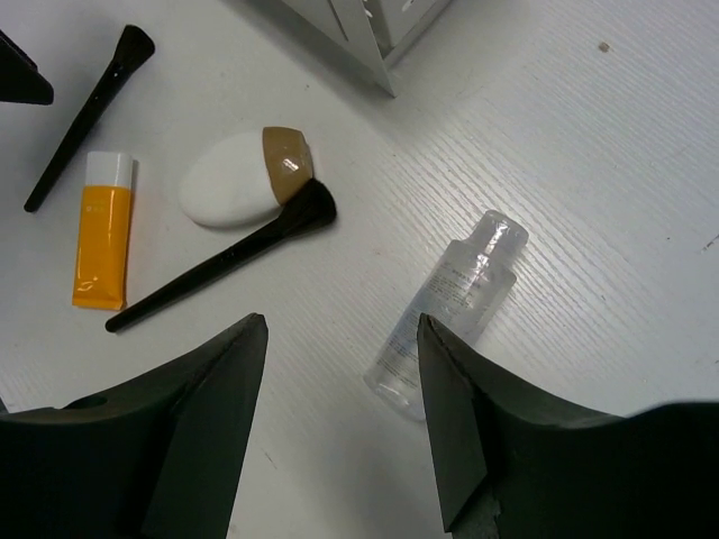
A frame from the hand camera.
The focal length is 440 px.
Trimming one side off the image so that the orange tube stays in, which side goes, the right or left?
Right.
Swiping the orange tube away from the gripper: left or right, from the camera's view?
Left.
If the white cap located at (x=108, y=167) slid sideways at a constant speed, which way, left or right, would get it out of the photo later?
Right.
Pulling a blind down over this picture from the top, which disappears first: the orange tube or the white cap located at (x=108, y=167)?
The white cap.
